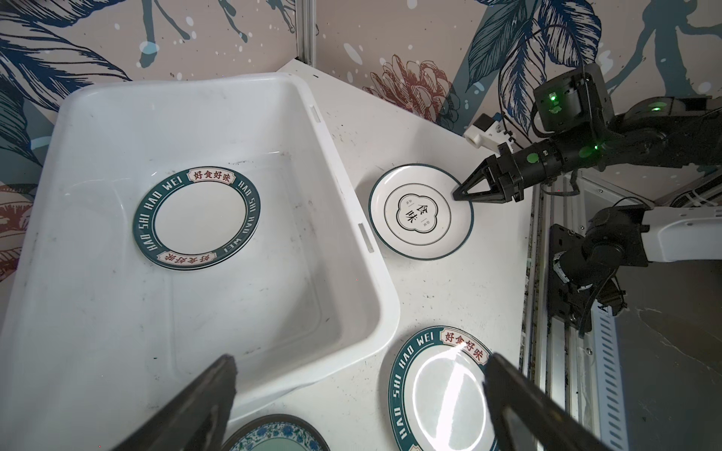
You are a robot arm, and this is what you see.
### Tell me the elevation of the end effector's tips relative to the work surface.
The tool tip's height over the work surface is 11.6 inches.

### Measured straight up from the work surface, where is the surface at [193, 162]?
Relative to the work surface, the height of the surface at [193, 162] is 0.8 inches.

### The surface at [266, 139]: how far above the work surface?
The surface at [266, 139] is 1.4 inches above the work surface.

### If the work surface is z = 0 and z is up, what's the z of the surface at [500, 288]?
Measured up from the work surface, the surface at [500, 288] is at 0.0 inches.

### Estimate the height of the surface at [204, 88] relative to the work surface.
Relative to the work surface, the height of the surface at [204, 88] is 5.4 inches.

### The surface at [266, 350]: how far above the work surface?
Measured up from the work surface, the surface at [266, 350] is at 0.0 inches.

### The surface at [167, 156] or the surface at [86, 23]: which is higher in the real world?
The one that's higher is the surface at [86, 23].

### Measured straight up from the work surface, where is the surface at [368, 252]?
Measured up from the work surface, the surface at [368, 252] is at 5.8 inches.

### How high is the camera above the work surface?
The lens's height over the work surface is 15.7 inches.

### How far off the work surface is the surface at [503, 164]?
The surface at [503, 164] is 6.1 inches above the work surface.

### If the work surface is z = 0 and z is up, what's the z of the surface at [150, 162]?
The surface at [150, 162] is 1.3 inches above the work surface.

